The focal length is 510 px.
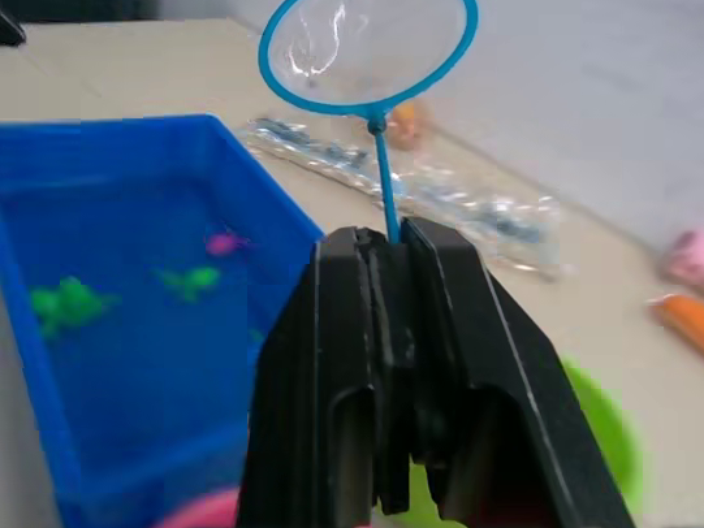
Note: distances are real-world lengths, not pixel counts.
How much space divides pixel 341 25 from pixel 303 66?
20 mm

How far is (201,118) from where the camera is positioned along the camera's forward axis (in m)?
0.411

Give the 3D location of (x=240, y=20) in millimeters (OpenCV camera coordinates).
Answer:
(-199, -435, 891)

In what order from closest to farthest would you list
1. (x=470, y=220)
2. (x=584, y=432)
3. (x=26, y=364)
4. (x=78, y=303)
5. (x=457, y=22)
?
1. (x=584, y=432)
2. (x=457, y=22)
3. (x=26, y=364)
4. (x=78, y=303)
5. (x=470, y=220)

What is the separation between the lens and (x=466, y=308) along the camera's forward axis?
6.5 centimetres

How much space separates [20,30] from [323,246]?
282 mm

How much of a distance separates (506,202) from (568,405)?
0.618 meters

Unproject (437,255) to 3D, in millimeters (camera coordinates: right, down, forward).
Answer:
(12, -1, 72)

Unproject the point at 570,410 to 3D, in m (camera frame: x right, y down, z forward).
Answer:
(0.026, 0.018, 0.062)

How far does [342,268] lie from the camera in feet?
0.235

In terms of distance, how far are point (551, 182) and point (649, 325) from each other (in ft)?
0.760

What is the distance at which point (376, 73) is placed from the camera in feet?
0.541

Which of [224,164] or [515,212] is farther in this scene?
[515,212]

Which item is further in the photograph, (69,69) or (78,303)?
(69,69)

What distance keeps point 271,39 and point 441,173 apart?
1.684 feet

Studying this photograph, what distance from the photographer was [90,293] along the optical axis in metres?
0.326

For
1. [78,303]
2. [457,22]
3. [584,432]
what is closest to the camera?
[584,432]

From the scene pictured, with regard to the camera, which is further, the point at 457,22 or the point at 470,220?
the point at 470,220

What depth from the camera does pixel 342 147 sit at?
1.982 ft

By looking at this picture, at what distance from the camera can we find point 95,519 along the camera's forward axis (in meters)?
0.195

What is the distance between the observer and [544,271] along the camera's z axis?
553mm

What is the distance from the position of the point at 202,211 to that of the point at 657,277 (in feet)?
1.725

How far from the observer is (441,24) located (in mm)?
163
